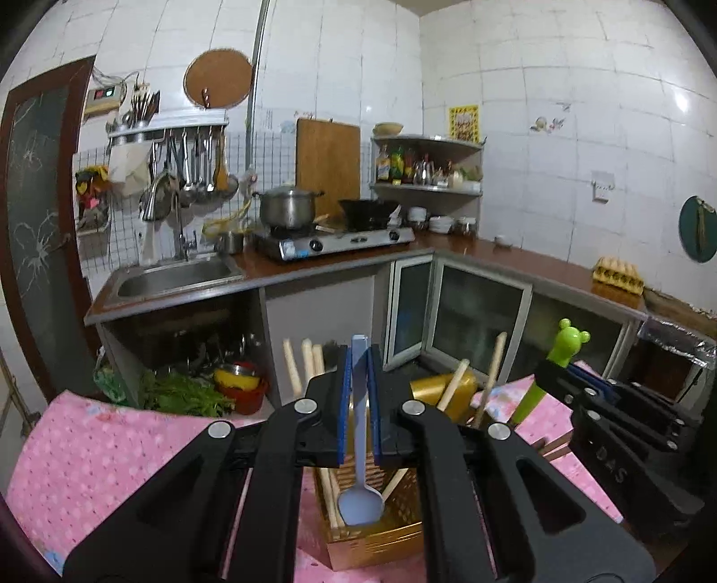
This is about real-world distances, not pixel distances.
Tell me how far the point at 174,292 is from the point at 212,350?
0.56 meters

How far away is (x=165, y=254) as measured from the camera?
1.09 m

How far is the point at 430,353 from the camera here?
154.7 centimetres

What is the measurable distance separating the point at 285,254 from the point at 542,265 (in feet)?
3.90

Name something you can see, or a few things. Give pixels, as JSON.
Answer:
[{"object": "blue spoon", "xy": [361, 471]}, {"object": "gold holder", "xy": [377, 543]}]

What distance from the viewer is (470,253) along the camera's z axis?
4.270 feet

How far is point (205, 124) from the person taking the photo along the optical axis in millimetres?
952

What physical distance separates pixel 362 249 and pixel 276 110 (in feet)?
2.94

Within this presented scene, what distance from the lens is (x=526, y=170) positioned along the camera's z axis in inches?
53.93

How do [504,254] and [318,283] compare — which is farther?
[504,254]

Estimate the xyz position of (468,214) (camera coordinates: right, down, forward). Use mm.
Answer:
(759, -490, 1754)

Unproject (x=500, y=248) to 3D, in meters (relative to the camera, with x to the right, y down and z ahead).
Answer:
(0.837, -0.223, 1.474)

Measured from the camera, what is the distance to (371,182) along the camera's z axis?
1741 millimetres

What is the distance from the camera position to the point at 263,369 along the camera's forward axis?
1091mm

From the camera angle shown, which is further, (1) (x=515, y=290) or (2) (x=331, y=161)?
(2) (x=331, y=161)

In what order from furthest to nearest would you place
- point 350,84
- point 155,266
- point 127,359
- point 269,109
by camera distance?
1. point 350,84
2. point 269,109
3. point 155,266
4. point 127,359

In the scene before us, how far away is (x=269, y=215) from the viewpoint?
1085mm

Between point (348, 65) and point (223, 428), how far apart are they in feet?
6.36
